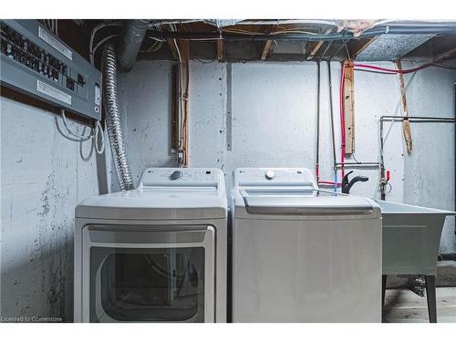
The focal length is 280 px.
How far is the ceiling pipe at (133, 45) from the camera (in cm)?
178.8
